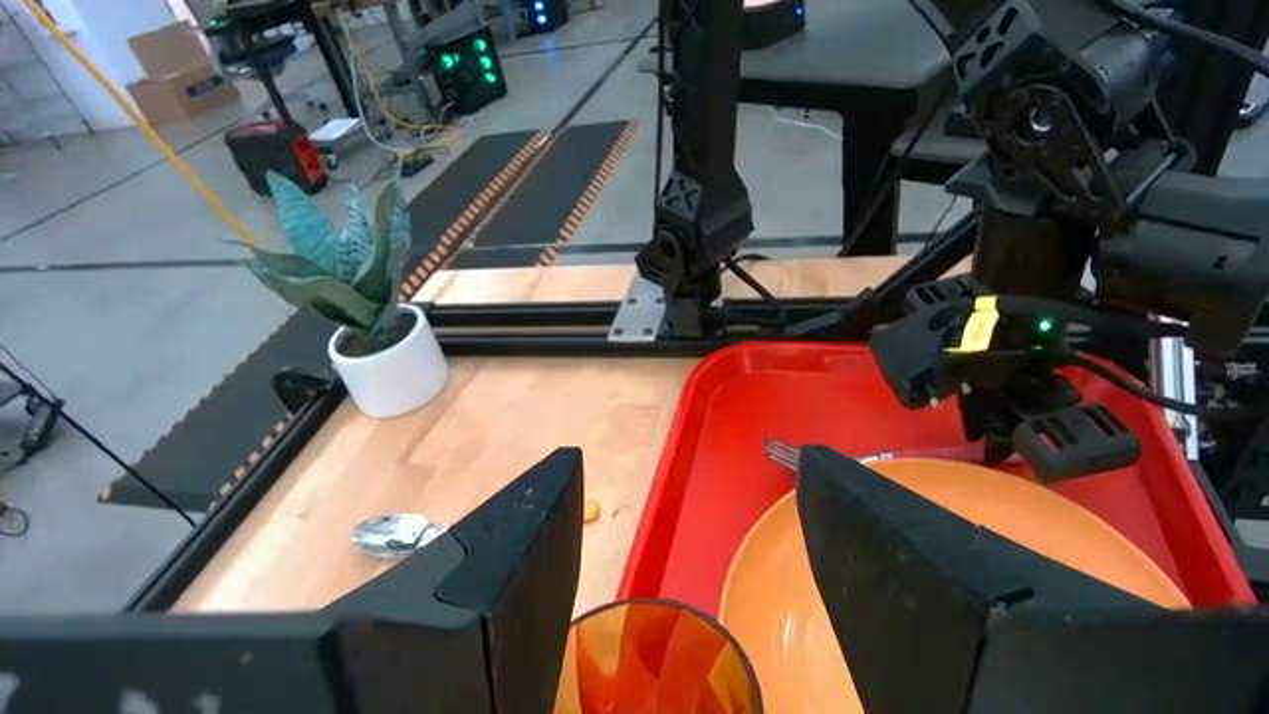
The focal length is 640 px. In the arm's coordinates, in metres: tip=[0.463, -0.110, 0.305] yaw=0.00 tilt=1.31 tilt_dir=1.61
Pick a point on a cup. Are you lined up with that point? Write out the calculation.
Cup: at (665, 655)
Spot straight below the gripper: below the picture
Gap right in the picture ≈ -0.025 m
Gap up in the picture ≈ 0.065 m
Picture right, in the arm's axes = (cos(yaw), sin(yaw)) = (cos(0.00), sin(0.00)) = (1.000, 0.000)
Picture up, in the arm's axes = (-sin(yaw), cos(yaw)) = (0.000, 1.000)
Move = gap right · picture right + gap up · picture up = -0.025 · (1.000, 0.000) + 0.065 · (0.000, 1.000) = (-0.025, 0.065) m
Target = tip + move = (0.463, -0.110) + (-0.025, 0.065) = (0.438, -0.045) m
Distance to move = √((-0.025)² + 0.065²) = 0.070 m
Lined up (within 0.02 m)? 0.070 ≥ 0.02, so no
